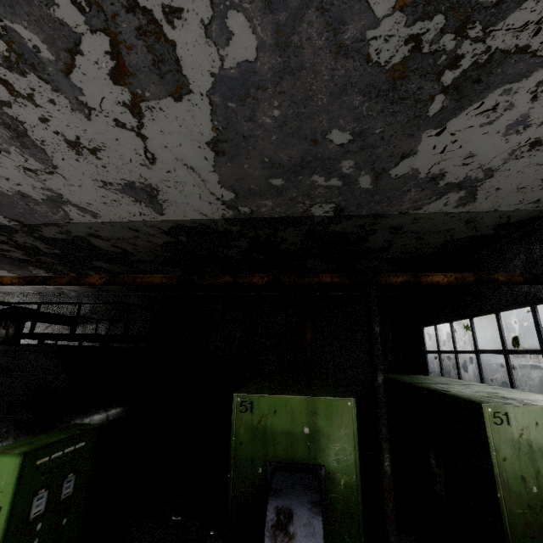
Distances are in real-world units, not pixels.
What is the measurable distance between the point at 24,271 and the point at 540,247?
18.4 m

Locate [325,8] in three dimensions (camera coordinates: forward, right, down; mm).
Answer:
(2633, 522, -2555)

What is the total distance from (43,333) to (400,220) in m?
9.01

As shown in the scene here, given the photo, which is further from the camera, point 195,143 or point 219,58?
point 195,143

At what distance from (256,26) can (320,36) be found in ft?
2.21

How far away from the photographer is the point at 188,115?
3883mm

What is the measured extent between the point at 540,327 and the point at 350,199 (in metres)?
5.71

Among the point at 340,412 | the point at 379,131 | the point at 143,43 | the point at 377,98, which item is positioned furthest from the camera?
the point at 340,412

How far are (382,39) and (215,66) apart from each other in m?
1.87

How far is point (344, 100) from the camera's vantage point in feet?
11.8

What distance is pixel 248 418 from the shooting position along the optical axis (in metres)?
4.51

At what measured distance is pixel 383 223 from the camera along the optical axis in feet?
22.8

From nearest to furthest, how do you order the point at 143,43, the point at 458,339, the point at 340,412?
the point at 143,43
the point at 340,412
the point at 458,339

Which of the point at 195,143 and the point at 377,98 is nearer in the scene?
the point at 377,98

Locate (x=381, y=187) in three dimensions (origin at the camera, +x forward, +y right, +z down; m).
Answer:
(5.46, 2.21, -1.68)

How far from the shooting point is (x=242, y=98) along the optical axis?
3602 millimetres

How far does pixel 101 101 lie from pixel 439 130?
4825 millimetres

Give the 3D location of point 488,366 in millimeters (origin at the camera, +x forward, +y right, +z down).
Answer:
(14172, 11315, 4938)

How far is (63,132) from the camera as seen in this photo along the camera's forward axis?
13.9ft

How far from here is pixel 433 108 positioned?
3672 mm

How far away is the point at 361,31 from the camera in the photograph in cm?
282

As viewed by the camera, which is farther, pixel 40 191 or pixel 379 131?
pixel 40 191

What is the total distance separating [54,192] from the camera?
5.88 metres
